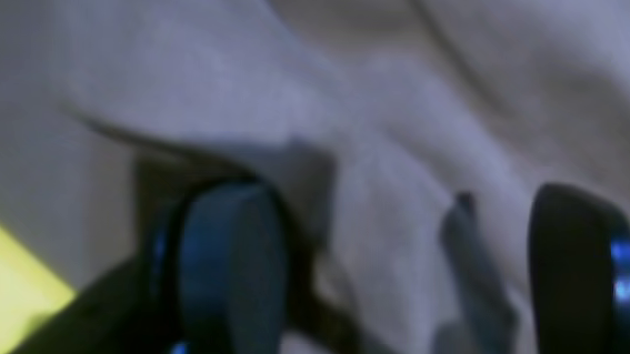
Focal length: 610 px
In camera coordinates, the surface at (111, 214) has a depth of 12.6 centimetres.
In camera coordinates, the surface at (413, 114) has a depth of 13.2 centimetres.
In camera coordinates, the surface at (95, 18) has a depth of 12.1 centimetres.
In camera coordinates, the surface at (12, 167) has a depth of 13.4 centimetres.
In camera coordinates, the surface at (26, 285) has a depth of 13.6 centimetres.
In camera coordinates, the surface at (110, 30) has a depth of 11.9 centimetres.
